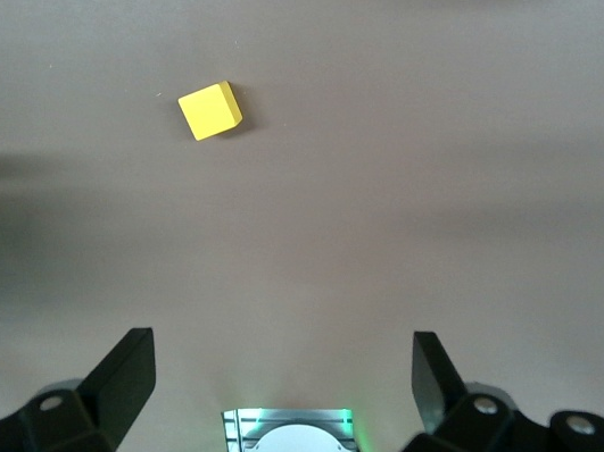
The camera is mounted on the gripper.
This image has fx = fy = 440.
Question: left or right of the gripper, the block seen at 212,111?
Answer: Left

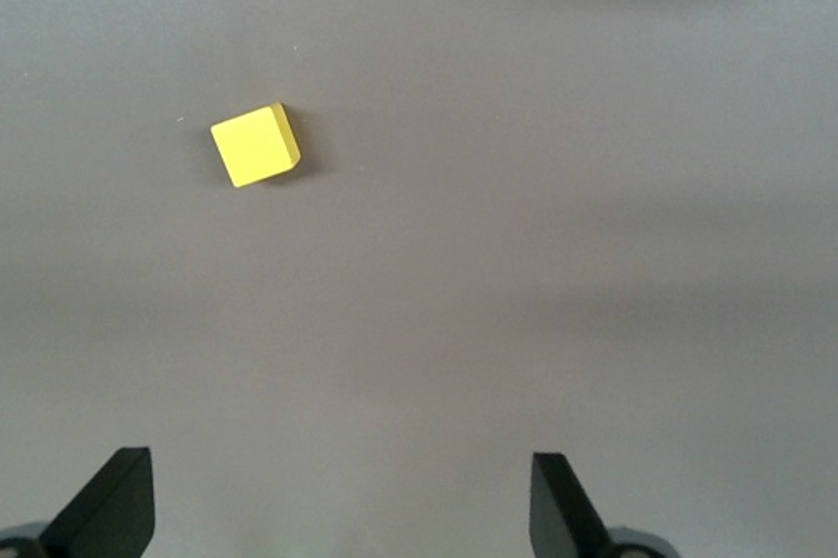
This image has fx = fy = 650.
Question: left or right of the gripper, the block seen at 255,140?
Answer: Left

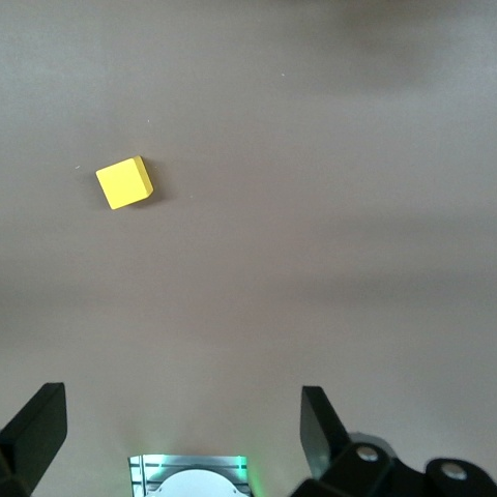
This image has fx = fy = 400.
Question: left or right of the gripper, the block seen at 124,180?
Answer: Left

